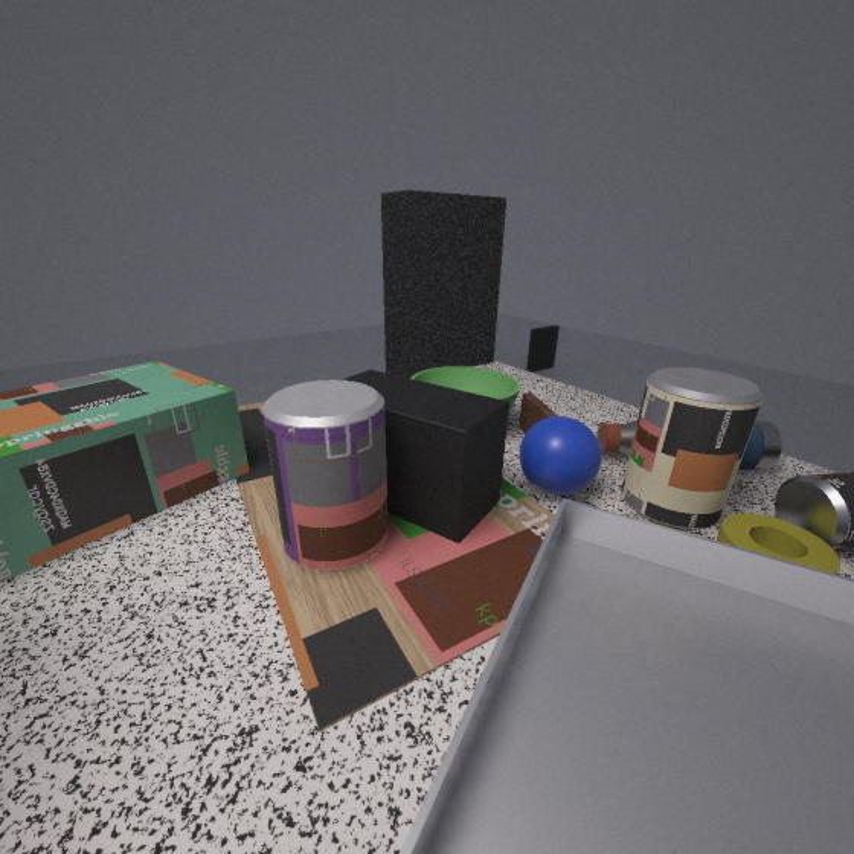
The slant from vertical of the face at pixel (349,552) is 0 deg.
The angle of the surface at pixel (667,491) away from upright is 0 deg.
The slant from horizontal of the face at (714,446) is 90 deg.
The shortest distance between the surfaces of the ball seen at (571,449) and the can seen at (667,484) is 0.022 metres.
